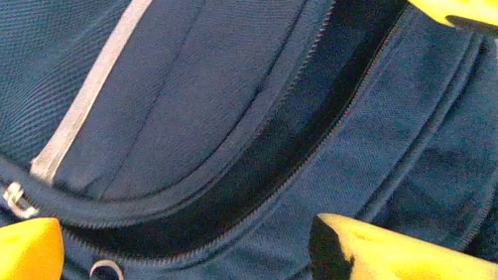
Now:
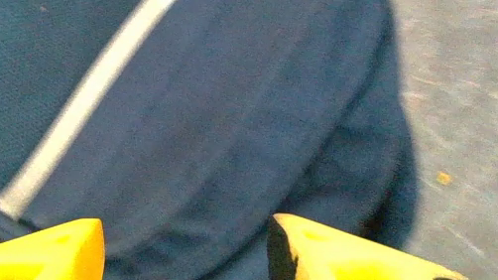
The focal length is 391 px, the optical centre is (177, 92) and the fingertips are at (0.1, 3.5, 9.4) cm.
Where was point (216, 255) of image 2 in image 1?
out of view
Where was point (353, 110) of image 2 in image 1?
[444, 130]
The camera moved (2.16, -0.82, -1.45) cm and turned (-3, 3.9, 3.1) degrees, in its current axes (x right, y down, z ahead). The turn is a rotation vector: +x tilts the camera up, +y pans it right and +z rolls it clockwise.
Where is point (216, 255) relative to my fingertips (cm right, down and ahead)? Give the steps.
Same point in image 1: out of view, so can't triangulate
Depth by eye ≈ 17.0 cm
Right of the camera = (x - centre x) × depth / focal length = (216 - 177) × 17.0 / 391 = 1.7 cm
Down from the camera = (y - centre y) × depth / focal length = (255 - 92) × 17.0 / 391 = 7.1 cm
Offset = (right, down, depth) - fingertips = (1.7, 7.1, 17.0) - (0.1, 3.5, 9.4) = (1.6, 3.6, 7.6) cm
Is that point where the fingertips would close? no
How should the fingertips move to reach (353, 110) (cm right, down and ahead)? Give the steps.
Same point in image 1: (444, 130)
Lens distortion: small
Without the rotation = (444, 130) rotated by (3, -3.9, -3.1) degrees = (407, 95)
Disparity in x = 407 - 353 = 54 px
Pixels from centre = 407 - 177 = 230 px
Depth = (focal length × move right - pixels from centre × move ahead) / disparity = (391 × 2.16 - 230 × (-1.45)) / 54 = (844.56 - (-333.5)) / 54 = 1178.06 / 54 = 21.8 cm
Right of the camera = (x - centre x) × depth / focal length = (353 - 177) × 21.8 / 391 = 9.8 cm
Down from the camera = (y - centre y) × depth / focal length = (110 - 92) × 21.8 / 391 = 1.0 cm
Offset = (right, down, depth) - fingertips = (9.8, 1.0, 21.8) - (0.1, 3.5, 9.4) = (9.7, -2.5, 12.4) cm
Is that point where the fingertips would close? no
